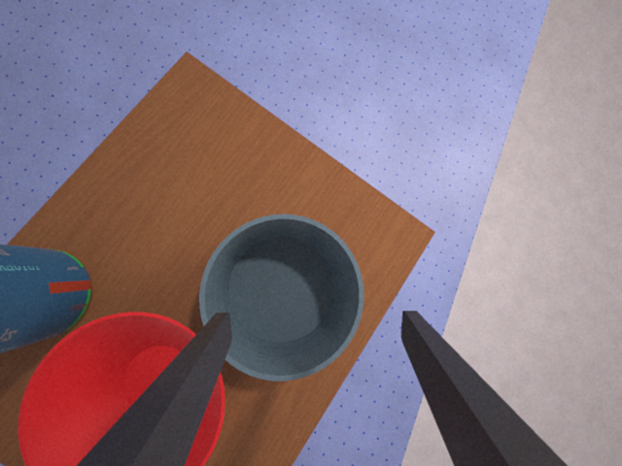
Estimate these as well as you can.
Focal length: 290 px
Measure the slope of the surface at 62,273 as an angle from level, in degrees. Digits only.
90

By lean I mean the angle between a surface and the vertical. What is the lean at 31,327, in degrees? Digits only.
0

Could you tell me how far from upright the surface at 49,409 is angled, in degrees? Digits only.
30

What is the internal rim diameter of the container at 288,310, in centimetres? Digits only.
9

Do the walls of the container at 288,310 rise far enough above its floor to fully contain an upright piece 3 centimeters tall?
yes

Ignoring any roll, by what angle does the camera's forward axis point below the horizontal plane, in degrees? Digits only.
80

